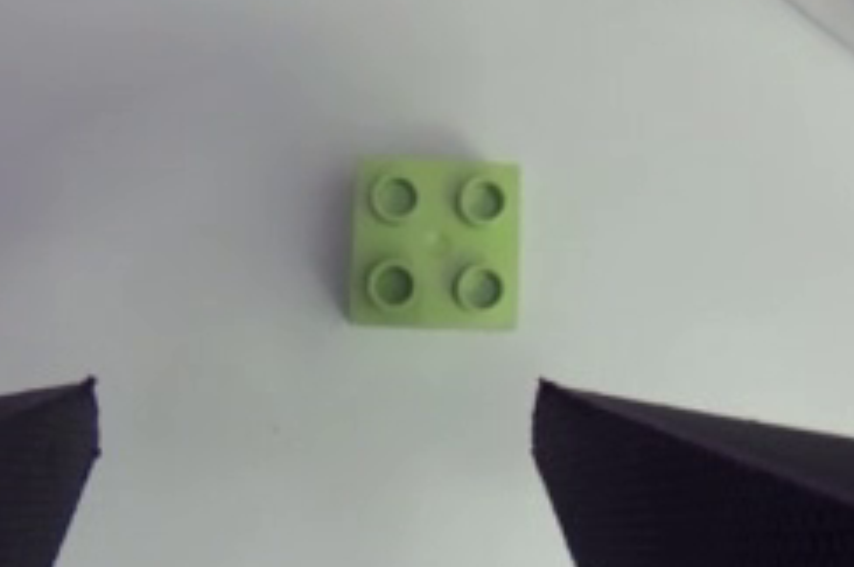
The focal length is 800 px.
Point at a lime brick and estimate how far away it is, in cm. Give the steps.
Location: (435, 239)
Edge pixels: (353, 240), (521, 245)
Size in pixels = sqrt((521 - 353)**2 + (245 - 240)**2) = 168 px
Actual size ~ 3.1 cm
Depth = focal length * actual size / size in pixels = 800 * 3.1 / 168 = 14.8 cm
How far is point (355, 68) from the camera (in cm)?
17.0
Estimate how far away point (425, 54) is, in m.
0.170
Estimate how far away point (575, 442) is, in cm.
9.6
